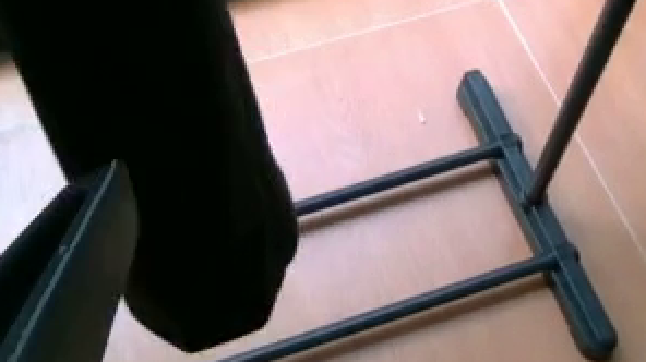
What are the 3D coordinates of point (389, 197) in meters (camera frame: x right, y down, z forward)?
(0.093, 0.024, 0.992)

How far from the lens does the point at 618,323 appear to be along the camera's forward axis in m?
0.889

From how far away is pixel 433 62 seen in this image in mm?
1086

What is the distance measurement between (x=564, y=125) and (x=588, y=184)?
0.854 feet

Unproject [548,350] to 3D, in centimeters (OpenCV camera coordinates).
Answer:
(28.5, 21.4, 88.1)

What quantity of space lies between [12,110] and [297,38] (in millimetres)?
441

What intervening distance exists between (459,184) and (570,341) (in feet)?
0.850

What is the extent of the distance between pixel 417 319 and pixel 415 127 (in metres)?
0.287

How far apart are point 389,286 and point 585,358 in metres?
0.263

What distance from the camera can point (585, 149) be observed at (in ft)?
3.336

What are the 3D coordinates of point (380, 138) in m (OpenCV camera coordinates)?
(0.084, -0.060, 1.033)

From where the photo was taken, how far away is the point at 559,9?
1.121 metres

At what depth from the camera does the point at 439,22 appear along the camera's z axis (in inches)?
44.04

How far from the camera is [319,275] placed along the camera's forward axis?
93.9 cm

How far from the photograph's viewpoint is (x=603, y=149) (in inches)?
40.01

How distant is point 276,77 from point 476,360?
508 millimetres

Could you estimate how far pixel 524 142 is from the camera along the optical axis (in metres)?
1.019

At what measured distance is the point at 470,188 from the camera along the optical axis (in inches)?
39.16
